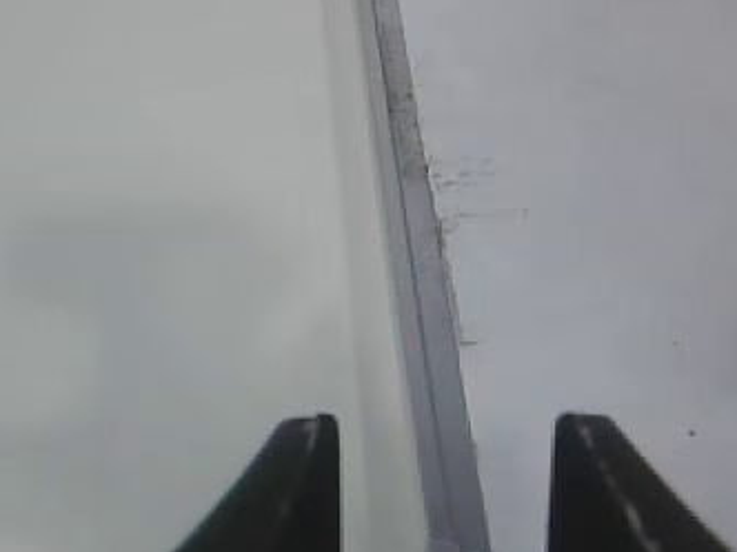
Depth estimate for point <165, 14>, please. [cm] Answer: 48.6 cm
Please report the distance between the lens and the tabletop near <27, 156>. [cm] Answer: 44.3 cm
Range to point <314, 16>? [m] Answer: 0.477 m
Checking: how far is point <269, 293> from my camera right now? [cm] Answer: 39.6 cm
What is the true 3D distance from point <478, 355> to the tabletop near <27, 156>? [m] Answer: 0.203 m
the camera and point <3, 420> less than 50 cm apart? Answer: yep
